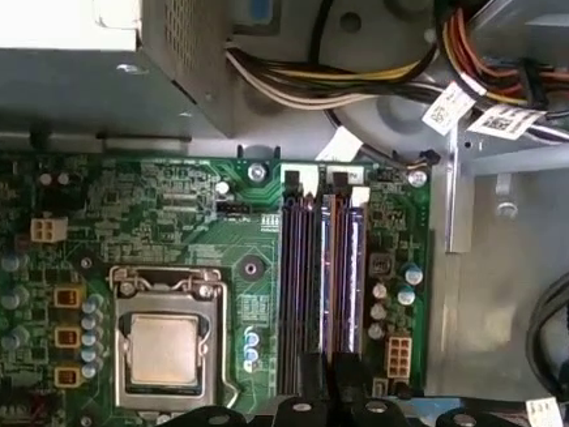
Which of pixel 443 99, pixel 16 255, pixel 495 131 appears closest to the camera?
pixel 495 131

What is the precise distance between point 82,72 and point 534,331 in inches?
9.04

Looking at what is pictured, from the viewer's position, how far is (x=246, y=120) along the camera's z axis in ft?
0.792

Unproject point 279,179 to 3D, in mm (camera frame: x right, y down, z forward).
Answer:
(-2, -15, 234)

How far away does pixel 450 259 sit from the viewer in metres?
0.249

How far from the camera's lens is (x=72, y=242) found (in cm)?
23.4

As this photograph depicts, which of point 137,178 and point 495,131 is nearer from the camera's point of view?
point 495,131

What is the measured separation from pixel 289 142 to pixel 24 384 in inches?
6.58

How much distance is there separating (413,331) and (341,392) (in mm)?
114

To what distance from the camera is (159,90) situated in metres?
0.128

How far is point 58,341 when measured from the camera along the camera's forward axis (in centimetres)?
22.9

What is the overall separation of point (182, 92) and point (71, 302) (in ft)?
0.455

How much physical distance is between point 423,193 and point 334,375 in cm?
11.7

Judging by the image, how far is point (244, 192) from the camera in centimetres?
23.4

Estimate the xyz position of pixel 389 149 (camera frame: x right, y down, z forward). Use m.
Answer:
(0.049, -0.030, 0.243)

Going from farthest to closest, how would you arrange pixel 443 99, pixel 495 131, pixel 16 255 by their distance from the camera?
1. pixel 16 255
2. pixel 443 99
3. pixel 495 131

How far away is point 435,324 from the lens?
248 mm

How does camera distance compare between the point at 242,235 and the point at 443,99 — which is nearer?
the point at 443,99

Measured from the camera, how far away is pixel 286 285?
0.230 m

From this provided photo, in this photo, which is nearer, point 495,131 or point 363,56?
point 495,131

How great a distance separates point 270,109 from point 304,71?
0.025 meters

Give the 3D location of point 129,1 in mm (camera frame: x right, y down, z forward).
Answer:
(-26, -36, 89)

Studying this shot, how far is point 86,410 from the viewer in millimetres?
237
